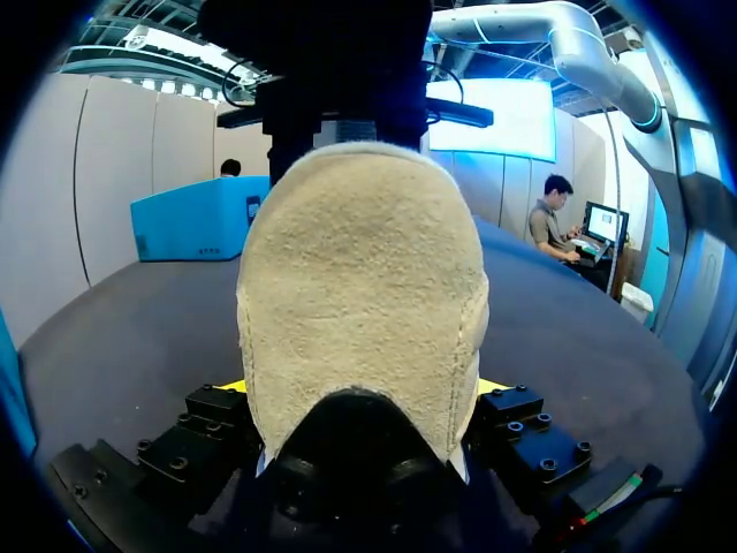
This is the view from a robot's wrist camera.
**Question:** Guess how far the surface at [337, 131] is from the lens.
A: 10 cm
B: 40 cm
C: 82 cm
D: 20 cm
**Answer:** A

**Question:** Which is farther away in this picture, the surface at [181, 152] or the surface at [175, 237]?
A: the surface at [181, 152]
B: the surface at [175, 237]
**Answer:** A

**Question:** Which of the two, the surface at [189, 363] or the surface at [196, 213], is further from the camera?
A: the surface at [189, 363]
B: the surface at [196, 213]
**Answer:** B

